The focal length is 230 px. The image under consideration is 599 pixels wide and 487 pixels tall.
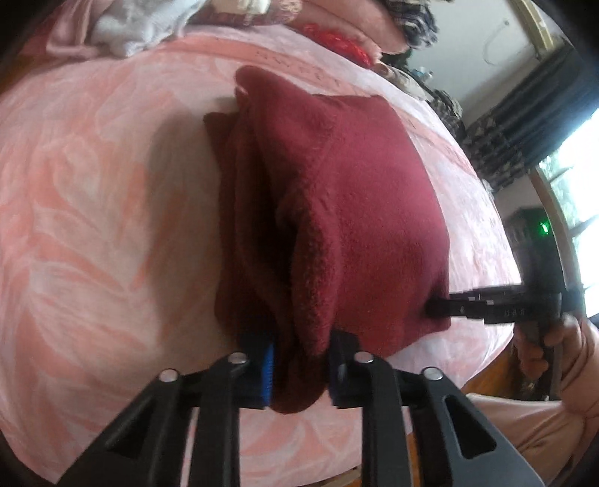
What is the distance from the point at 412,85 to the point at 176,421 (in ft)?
3.527

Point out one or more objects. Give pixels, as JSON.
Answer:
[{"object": "pale wall", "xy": [476, 45]}, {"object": "pink leaf-print blanket", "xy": [93, 209]}, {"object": "bright window", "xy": [577, 175]}]

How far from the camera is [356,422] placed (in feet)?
0.455

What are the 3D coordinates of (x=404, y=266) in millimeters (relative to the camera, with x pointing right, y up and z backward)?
(76, -8, -154)

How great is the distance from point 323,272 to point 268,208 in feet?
0.180

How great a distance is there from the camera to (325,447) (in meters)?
0.121

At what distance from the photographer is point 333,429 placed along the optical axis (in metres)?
0.130

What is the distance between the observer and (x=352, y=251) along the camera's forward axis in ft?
0.426

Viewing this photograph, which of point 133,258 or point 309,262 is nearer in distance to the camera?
point 309,262

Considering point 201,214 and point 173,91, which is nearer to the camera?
point 201,214

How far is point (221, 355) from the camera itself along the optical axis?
0.416ft

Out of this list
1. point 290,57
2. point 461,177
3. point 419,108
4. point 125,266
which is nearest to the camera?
point 125,266

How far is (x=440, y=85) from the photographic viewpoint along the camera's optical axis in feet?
5.091

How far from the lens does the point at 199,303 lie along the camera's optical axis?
133mm

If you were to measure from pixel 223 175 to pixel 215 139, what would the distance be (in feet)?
0.157

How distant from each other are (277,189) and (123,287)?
0.374 feet

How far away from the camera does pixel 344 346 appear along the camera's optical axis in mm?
86

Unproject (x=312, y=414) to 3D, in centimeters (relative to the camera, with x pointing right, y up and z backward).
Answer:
(0.9, -10.9, -13.0)
